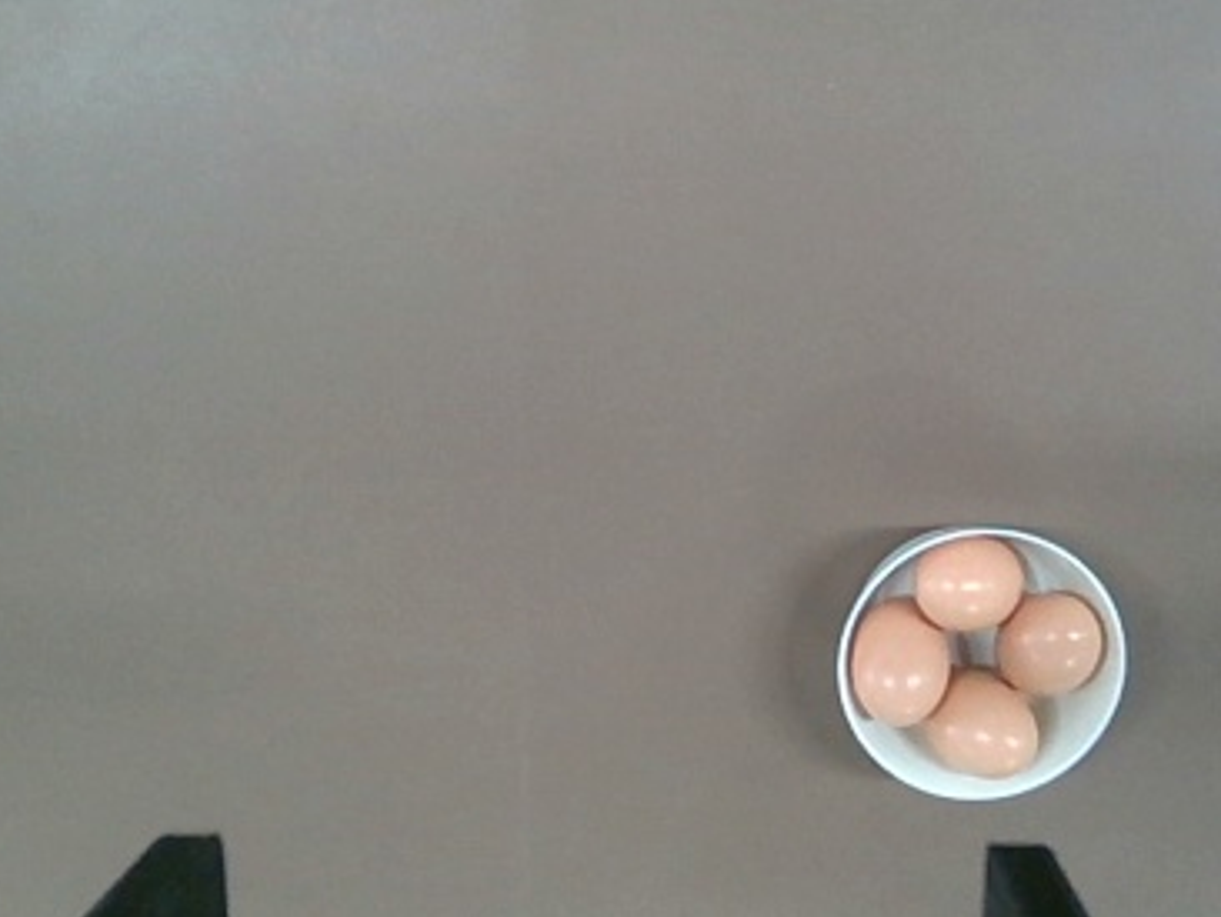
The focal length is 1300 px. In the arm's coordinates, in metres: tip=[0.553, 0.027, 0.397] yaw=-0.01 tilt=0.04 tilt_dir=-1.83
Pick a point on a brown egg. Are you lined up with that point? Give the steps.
Brown egg: pixel (1052, 631)
Where the gripper would land: (677, 396)
Error right in the image ≈ 0.153 m
Error up in the image ≈ -0.094 m
Image right, in the arm's axes = (cos(yaw), sin(yaw)) = (cos(-0.01), sin(-0.01)) = (1.000, -0.010)
Image up, in the arm's axes = (-sin(yaw), cos(yaw)) = (0.010, 1.000)
Move = error right × image right + error up × image up = 0.153 × (1.000, -0.010) + (-0.094) × (0.010, 1.000) = (0.152, -0.096) m
New position = tip + move = (0.553, 0.027) + (0.152, -0.096) = (0.705, -0.069) m
Distance to move = √(0.152² + (-0.096)²) = 0.180 m
Lined up (within 0.02 m)? 0.180 ≥ 0.02, so no
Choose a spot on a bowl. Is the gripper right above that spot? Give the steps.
Bowl: pixel (1075, 715)
Where the gripper would land: (677, 396)
Error right in the image ≈ 0.166 m
Error up in the image ≈ -0.133 m
Image right, in the arm's axes = (cos(yaw), sin(yaw)) = (cos(-0.01), sin(-0.01)) = (1.000, -0.010)
Image up, in the arm's axes = (-sin(yaw), cos(yaw)) = (0.010, 1.000)
Move = error right × image right + error up × image up = 0.166 × (1.000, -0.010) + (-0.133) × (0.010, 1.000) = (0.165, -0.135) m
New position = tip + move = (0.553, 0.027) + (0.165, -0.135) = (0.718, -0.108) m
Distance to move = √(0.165² + (-0.135)²) = 0.213 m
Lined up (within 0.02 m)? 0.213 ≥ 0.02, so no
